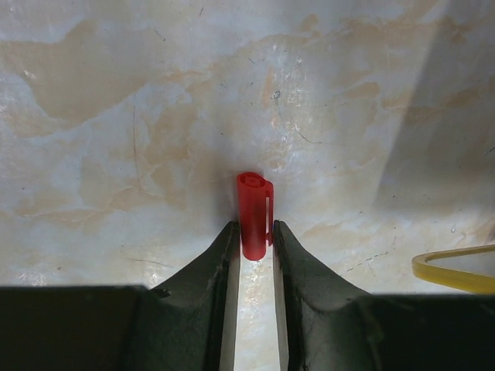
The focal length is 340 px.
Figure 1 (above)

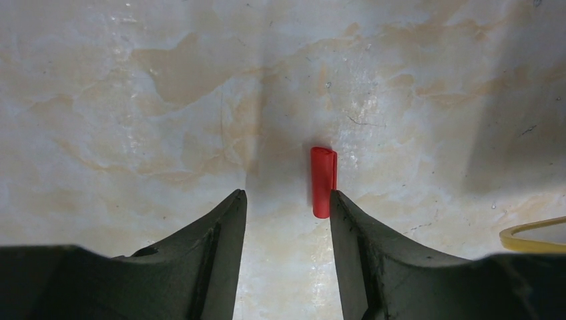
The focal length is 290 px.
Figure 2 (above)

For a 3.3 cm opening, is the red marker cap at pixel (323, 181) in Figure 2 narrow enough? Yes.
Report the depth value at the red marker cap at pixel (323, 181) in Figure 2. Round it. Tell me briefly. Around 16 cm.
